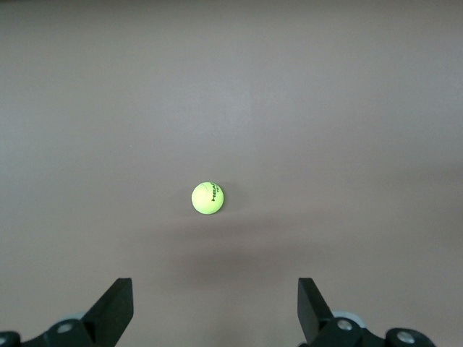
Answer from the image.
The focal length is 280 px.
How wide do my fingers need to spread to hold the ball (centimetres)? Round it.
7
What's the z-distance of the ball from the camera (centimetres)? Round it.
56
